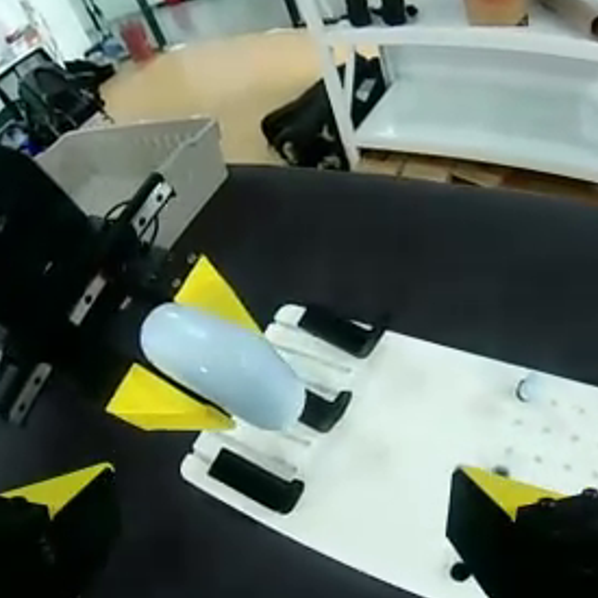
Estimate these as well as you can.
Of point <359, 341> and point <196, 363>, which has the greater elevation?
point <196, 363>
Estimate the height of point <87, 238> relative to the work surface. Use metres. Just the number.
0.178
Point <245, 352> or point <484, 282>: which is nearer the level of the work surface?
point <484, 282>
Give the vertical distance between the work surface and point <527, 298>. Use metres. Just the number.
0.000
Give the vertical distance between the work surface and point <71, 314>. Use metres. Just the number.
0.162
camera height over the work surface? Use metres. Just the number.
0.281
